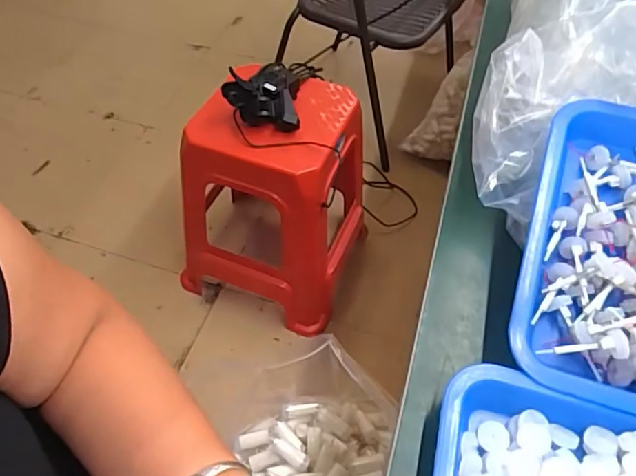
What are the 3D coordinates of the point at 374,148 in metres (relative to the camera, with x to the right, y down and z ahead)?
(0.184, -0.295, 1.709)

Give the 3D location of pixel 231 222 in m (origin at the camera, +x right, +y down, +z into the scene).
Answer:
(-0.258, -0.046, 1.515)

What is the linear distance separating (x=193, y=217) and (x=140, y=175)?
2.711 ft

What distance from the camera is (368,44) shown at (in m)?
1.410

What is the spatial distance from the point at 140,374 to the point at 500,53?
0.390m

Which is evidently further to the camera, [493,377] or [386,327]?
[386,327]

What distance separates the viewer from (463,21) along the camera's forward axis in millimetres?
2068

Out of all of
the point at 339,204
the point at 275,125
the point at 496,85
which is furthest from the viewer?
the point at 339,204

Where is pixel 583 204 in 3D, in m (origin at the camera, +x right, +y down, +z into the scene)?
(0.218, -0.028, 0.439)

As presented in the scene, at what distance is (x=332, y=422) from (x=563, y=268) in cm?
40.2

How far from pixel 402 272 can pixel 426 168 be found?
0.438m

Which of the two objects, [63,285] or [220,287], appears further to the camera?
[220,287]

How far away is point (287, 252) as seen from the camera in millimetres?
1105

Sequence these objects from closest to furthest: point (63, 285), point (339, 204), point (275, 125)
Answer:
1. point (63, 285)
2. point (275, 125)
3. point (339, 204)

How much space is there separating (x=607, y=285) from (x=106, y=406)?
1.218ft

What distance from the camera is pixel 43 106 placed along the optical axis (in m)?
1.819

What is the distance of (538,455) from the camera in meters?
0.359

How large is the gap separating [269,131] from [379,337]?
1.869ft

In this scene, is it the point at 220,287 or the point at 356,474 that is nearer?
the point at 356,474

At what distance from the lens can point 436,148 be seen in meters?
1.598

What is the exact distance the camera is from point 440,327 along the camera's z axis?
0.448m

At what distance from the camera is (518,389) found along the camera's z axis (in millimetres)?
384

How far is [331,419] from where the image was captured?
0.708 metres
